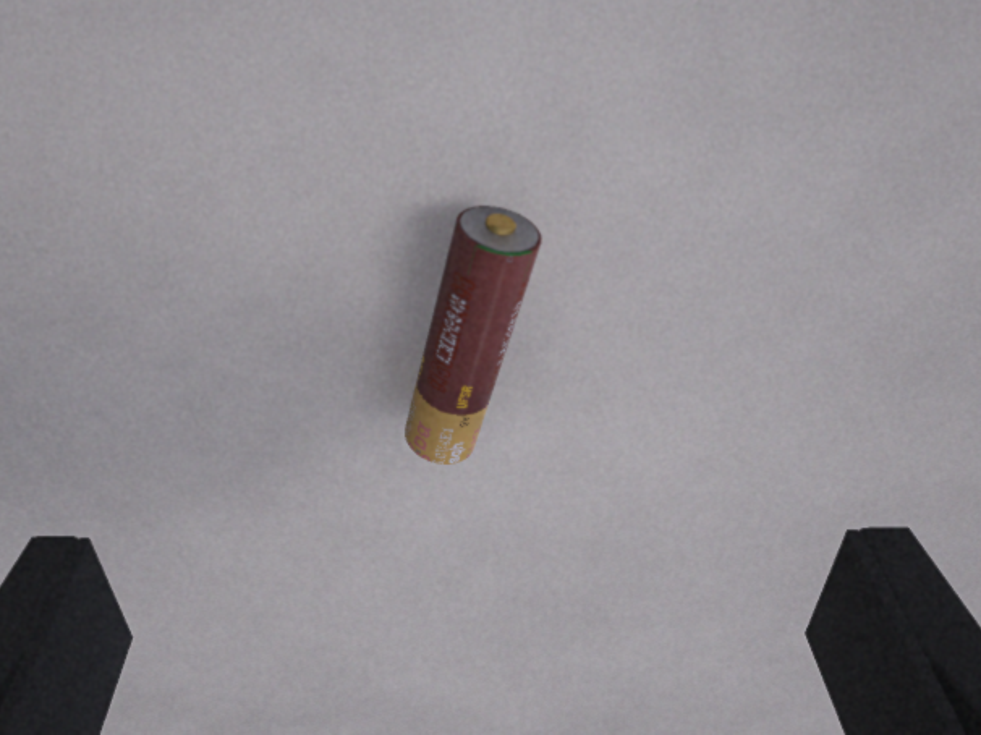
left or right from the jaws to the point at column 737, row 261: Right.
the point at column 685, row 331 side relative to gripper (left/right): Right.
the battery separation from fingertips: 4 cm.
